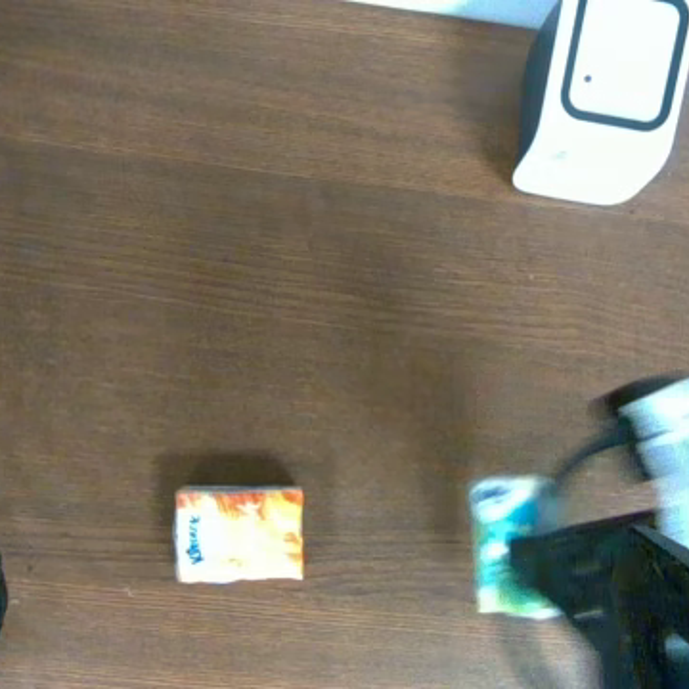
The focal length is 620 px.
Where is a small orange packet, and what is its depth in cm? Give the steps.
Pixel: (238, 534)
Endpoints: (175, 534), (301, 534)
Apparent size = 301 − 175 = 126 px
Real size ≈ 7.3 cm
Distance from the camera = focal length × real size ÷ apparent size = 620 × 7.3 ÷ 126 = 35.9 cm
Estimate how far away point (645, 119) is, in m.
0.395
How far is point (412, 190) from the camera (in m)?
0.446
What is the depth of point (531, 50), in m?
0.475
